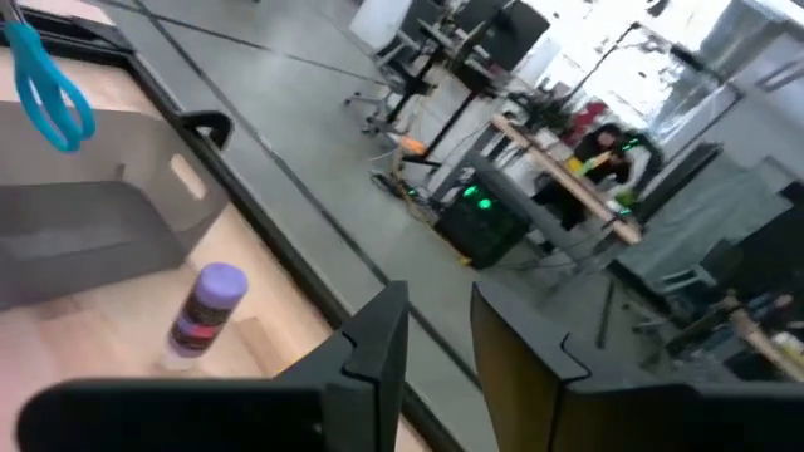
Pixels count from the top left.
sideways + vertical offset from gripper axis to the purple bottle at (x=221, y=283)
136 mm left; 79 mm down.

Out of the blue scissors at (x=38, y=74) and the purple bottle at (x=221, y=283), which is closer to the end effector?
The purple bottle.

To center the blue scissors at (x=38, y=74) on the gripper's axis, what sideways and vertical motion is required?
222 mm left; 56 mm up.

